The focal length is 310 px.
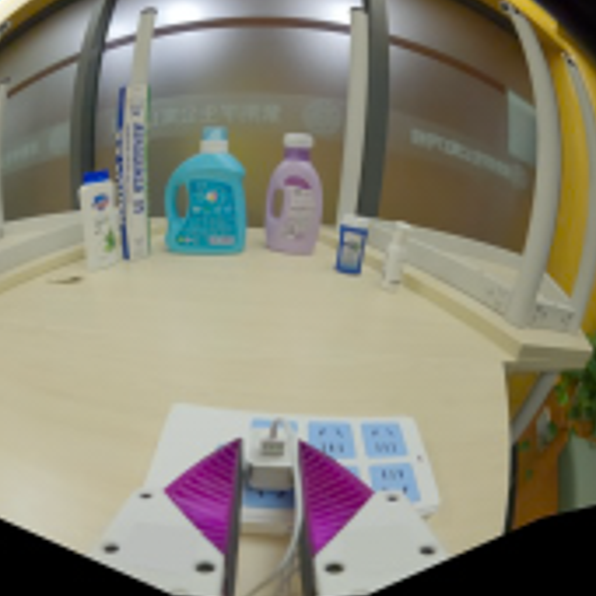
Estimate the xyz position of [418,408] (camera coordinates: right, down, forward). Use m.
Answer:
(0.129, 0.111, 0.288)

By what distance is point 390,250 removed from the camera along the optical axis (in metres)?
0.54

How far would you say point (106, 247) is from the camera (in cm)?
53.6

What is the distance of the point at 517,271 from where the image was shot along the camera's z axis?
33.31 inches

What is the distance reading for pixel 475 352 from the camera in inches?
15.80

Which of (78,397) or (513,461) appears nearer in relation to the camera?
(78,397)

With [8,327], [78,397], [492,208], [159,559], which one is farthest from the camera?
[492,208]

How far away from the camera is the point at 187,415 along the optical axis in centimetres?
20.9

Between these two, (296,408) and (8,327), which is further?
(8,327)

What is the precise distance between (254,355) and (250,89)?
87.7 cm

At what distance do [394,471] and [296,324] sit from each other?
25.8 cm

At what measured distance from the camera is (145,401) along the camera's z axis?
0.829 feet

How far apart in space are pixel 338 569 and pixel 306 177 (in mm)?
658

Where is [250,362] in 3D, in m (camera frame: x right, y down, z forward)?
(-0.051, 0.071, 0.329)

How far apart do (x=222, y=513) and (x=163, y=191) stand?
1.06 meters

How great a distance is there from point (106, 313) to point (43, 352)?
119 mm

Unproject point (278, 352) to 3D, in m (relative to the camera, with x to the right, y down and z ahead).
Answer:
(-0.022, 0.063, 0.352)

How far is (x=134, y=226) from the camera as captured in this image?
0.56 meters

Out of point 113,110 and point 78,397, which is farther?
point 113,110

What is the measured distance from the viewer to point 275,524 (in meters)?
0.14

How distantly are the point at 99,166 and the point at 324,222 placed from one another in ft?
2.74

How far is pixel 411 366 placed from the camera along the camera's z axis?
0.35m

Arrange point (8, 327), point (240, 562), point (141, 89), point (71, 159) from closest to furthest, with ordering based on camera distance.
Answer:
point (240, 562) < point (8, 327) < point (141, 89) < point (71, 159)
